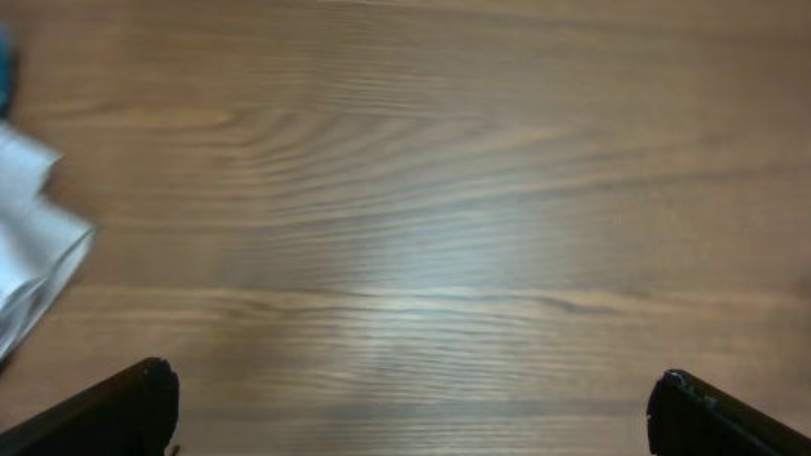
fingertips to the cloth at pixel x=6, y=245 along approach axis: 142 millimeters
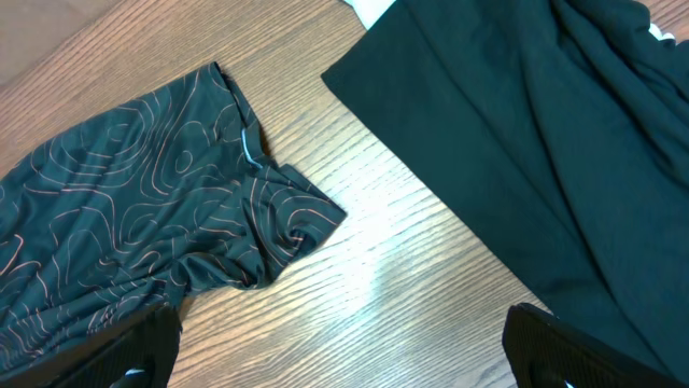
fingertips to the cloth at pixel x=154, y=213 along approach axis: 256 millimeters
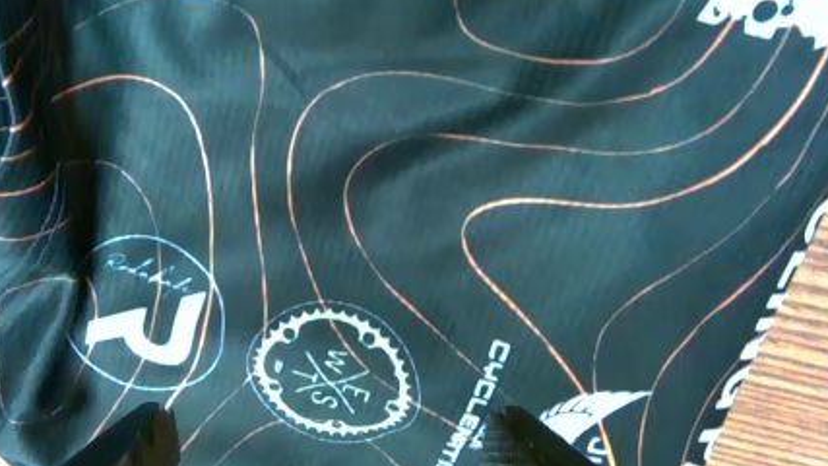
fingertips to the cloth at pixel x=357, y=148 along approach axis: 66 millimeters
